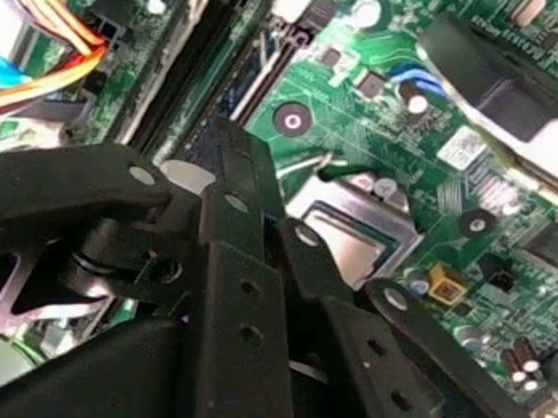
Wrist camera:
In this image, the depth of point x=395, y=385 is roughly 9.3 cm.
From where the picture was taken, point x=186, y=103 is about 19.5 cm away.
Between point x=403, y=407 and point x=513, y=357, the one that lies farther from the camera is point x=513, y=357.
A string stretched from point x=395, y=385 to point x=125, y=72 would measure 13.2 cm.
